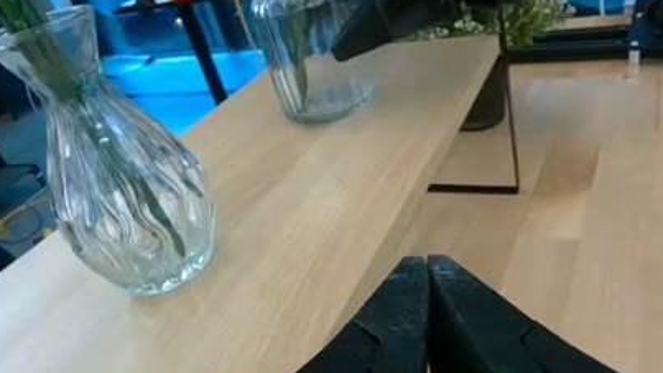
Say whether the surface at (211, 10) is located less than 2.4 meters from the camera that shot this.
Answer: nope
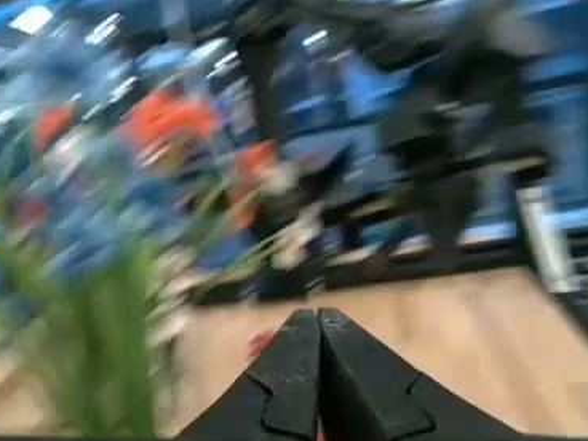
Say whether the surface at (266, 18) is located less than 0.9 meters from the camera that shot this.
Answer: yep
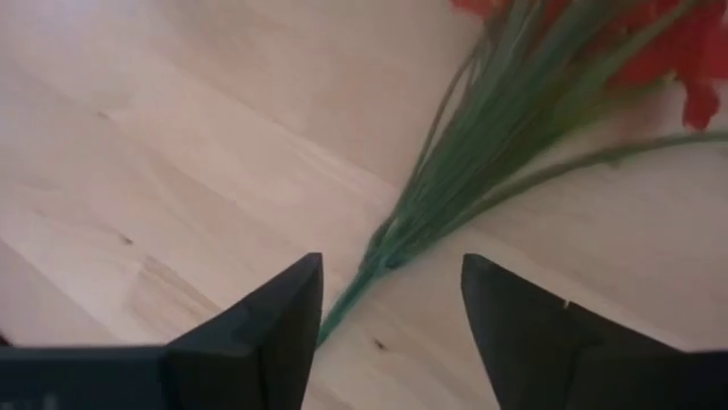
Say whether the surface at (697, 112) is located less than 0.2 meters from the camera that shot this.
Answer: yep
